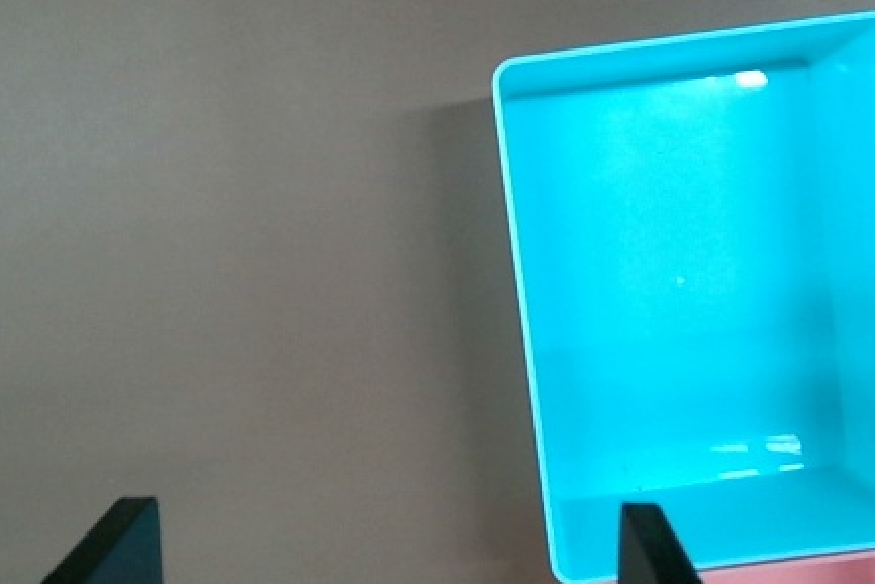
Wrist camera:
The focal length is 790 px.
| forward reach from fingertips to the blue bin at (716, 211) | 0.396 m. |
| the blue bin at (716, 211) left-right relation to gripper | Right. |
